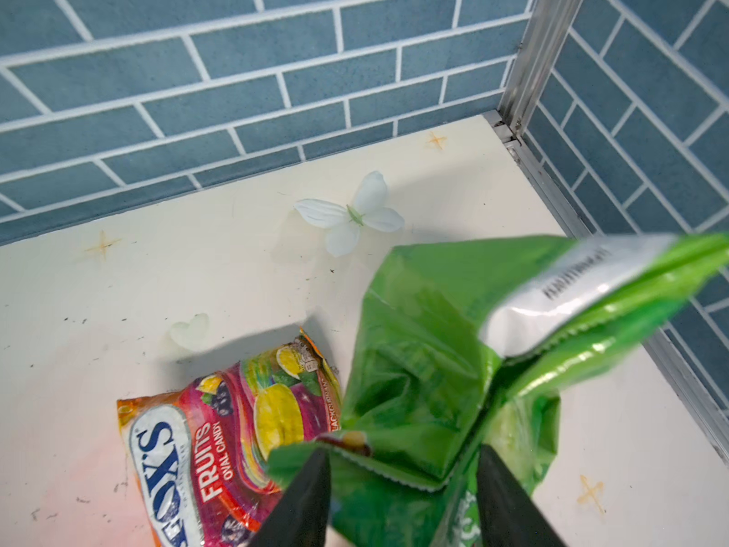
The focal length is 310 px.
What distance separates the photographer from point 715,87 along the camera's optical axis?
0.729 ft

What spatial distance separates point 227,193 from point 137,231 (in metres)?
0.094

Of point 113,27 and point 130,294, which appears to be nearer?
point 113,27

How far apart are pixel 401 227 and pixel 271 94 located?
7.10 inches

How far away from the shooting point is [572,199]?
0.393 m

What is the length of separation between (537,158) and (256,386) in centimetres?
46.0

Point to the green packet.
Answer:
(449, 354)

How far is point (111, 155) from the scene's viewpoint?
1.093 ft

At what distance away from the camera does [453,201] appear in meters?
0.349

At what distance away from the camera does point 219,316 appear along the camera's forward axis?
0.994 feet

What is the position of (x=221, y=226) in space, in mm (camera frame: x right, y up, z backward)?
(-149, 45, -347)

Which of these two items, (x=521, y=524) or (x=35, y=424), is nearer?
(x=521, y=524)

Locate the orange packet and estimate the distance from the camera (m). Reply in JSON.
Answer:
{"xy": [232, 455], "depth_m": 0.205}

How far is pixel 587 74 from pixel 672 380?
326 millimetres

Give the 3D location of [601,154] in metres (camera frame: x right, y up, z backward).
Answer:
(0.276, 0.129, -0.334)

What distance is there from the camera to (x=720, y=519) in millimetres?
204

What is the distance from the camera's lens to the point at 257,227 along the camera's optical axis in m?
0.345

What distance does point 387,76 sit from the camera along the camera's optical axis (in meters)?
0.352
